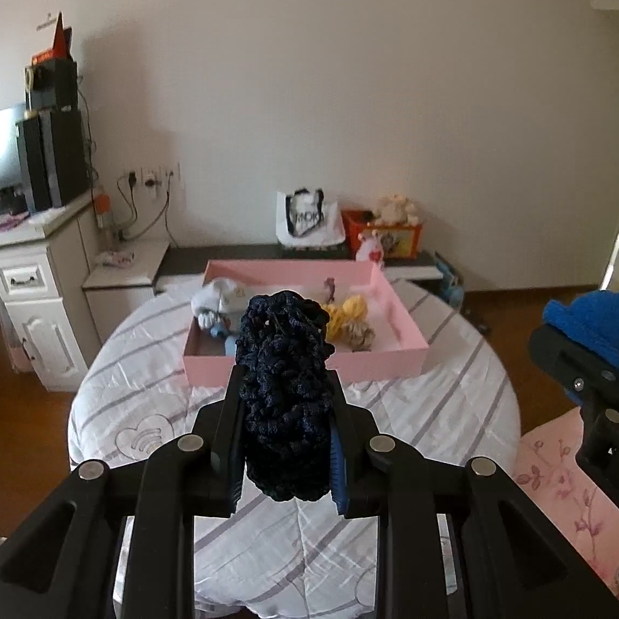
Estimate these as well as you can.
- How wide does the white bag measure?
- 29.5 cm
- Please compute the straight-line distance between the pink tray at x=402, y=360 and the white bag at x=308, y=219.
- 115.8 cm
- Which one's further back, the pink tray or the white bag?
- The white bag
